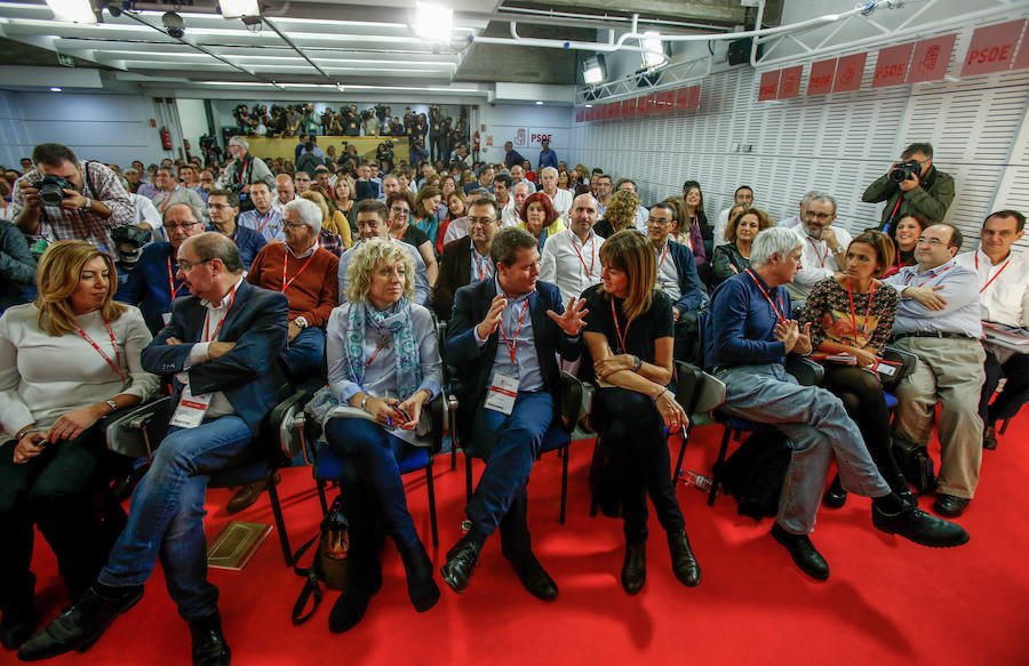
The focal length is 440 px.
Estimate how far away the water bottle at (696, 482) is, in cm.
259.8
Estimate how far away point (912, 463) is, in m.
2.55
